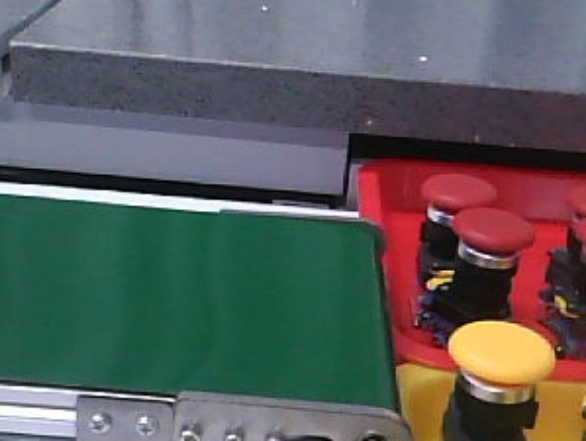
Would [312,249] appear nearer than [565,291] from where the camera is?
Yes

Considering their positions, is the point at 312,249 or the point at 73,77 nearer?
the point at 312,249

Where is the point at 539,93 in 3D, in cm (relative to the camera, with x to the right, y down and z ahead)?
(15.1, -7.7, 59.8)

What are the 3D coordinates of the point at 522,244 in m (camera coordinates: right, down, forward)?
(0.103, 0.011, 0.436)

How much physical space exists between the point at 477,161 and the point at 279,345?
1.055 feet

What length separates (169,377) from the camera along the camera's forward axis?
32.8cm

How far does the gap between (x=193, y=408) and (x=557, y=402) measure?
180mm

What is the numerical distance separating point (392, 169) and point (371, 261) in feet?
0.719

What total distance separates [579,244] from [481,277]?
2.66 inches

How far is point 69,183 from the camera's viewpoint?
66.1 centimetres

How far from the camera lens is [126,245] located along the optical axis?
417 mm

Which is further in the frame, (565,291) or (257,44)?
(257,44)

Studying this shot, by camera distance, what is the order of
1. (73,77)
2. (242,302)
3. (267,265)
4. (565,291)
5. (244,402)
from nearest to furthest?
(244,402) < (242,302) < (267,265) < (565,291) < (73,77)

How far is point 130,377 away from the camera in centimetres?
32.6

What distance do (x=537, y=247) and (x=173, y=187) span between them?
24.4 centimetres

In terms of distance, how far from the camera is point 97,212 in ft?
1.463

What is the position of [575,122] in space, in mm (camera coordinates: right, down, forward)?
(174, -60, 604)

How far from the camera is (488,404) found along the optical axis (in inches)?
13.74

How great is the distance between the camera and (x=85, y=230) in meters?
0.428

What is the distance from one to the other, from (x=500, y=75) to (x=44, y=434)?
15.91 inches

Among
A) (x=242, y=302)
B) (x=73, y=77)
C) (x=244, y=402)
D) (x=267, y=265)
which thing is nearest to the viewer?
(x=244, y=402)

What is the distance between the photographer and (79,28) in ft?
2.159

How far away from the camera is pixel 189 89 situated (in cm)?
61.5
